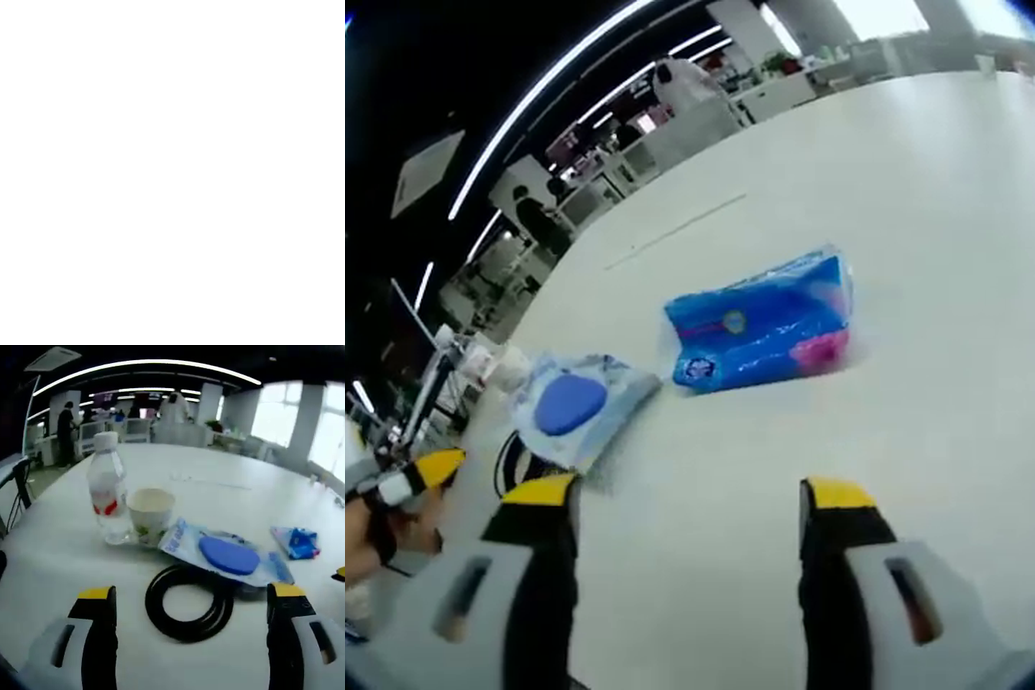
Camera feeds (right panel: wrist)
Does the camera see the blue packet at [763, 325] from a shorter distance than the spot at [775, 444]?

no

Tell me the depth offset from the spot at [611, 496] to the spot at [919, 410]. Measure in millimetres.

approximately -85 millimetres

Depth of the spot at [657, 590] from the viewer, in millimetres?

approximately 135 millimetres

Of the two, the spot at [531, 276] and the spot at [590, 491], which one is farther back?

the spot at [531, 276]

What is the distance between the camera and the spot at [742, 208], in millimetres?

approximately 382 millimetres

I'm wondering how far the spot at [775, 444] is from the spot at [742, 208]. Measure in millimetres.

approximately 332 millimetres

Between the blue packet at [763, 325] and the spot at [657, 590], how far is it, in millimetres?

approximately 190 millimetres

